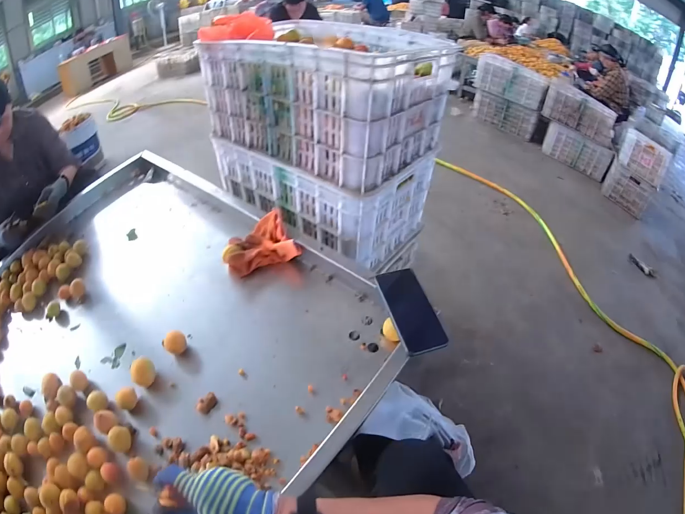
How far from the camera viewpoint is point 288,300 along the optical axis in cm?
62.6

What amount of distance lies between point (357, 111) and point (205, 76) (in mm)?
412

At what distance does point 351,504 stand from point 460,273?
1.001 m

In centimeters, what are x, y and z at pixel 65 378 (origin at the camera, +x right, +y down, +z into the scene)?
(-53.9, 21.4, 46.3)

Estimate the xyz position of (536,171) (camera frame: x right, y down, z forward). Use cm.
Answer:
(107.6, -50.7, 164.9)

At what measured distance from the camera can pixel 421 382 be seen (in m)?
0.925

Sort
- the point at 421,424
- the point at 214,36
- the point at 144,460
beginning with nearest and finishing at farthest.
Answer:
the point at 144,460, the point at 214,36, the point at 421,424

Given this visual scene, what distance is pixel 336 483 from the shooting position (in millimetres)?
665

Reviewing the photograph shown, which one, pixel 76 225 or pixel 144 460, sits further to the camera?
pixel 76 225

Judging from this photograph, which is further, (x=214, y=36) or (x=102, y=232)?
(x=102, y=232)

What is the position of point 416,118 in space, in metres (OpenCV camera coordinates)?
(0.141, -0.271, 0.613)

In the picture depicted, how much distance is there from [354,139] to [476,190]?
1156mm

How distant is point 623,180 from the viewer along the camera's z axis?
1331 mm

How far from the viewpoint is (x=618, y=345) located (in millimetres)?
848

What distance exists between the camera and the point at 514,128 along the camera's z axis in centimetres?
188.5

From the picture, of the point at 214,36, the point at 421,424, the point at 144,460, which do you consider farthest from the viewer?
the point at 421,424

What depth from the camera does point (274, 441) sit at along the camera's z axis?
44.7 cm

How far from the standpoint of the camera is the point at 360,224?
666 mm

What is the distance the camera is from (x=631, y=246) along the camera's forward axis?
1.191 meters

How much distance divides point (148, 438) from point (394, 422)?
0.524 m

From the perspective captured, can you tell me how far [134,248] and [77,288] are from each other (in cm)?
17.0

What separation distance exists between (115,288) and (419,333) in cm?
62.3

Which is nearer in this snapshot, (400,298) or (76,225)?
(400,298)
